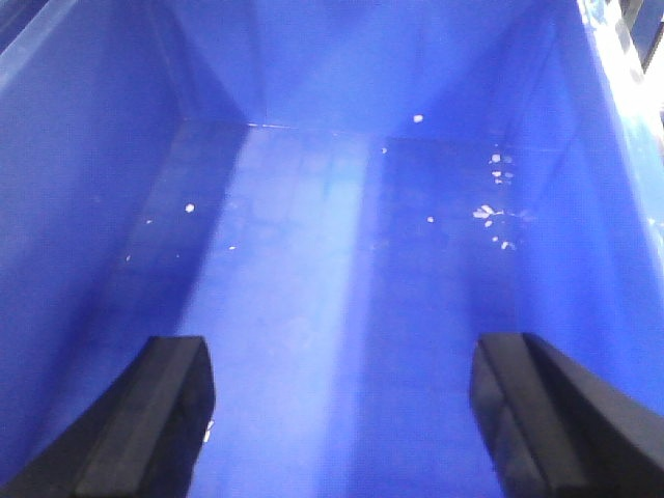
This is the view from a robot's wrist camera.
1. Camera-to-spot at column 362, row 50 range?
A) 30.0 centimetres
B) 43.0 centimetres
B
2. Would the spot at column 551, row 24 be farther from the viewpoint than the spot at column 432, row 105?
A) No
B) Yes
A
3. Which is further off, the spot at column 612, row 114 or the spot at column 172, row 253?
A) the spot at column 612, row 114
B) the spot at column 172, row 253
B
4. Tell me how far into the scene the spot at column 604, row 35 sits, measured from the camera.
A) 66.4 centimetres
B) 30.8 centimetres
B
5. Measure how far the spot at column 551, row 24 and the spot at column 172, row 253 are from each other.
A) 52.4 centimetres
B) 33.0 centimetres
C) 83.3 centimetres
B
